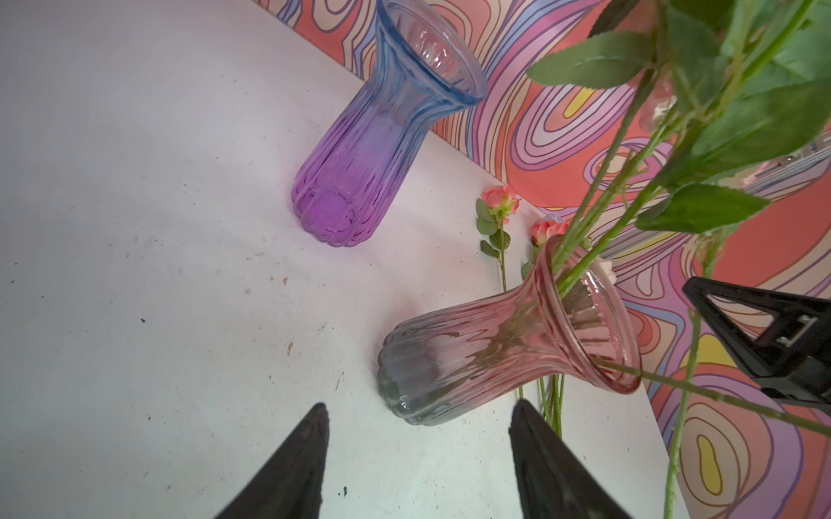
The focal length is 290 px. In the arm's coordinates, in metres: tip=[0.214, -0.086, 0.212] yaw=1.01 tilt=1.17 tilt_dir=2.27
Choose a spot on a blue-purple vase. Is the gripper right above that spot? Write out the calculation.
Blue-purple vase: pixel (360, 148)
Where the gripper would land: (262, 452)
Error right in the picture ~ -0.007 m (as if seen from straight overhead; perspective puts the point's pixel right of the landing spot)
Error up in the picture ~ 0.206 m
Picture right, in the arm's axes = (cos(yaw), sin(yaw)) = (cos(1.01), sin(1.01)) = (0.532, 0.847)
Picture up, in the arm's axes = (-sin(yaw), cos(yaw)) = (-0.847, 0.532)
Move = error right * picture right + error up * picture up = -0.007 * (0.532, 0.847) + 0.206 * (-0.847, 0.532) = (-0.178, 0.104) m
Goal = tip + move = (0.214, -0.086) + (-0.178, 0.104) = (0.036, 0.018) m
Distance to move = sqrt((-0.178)**2 + 0.104**2) = 0.206 m
Lined up (within 0.02 m)? 0.206 >= 0.02, so no
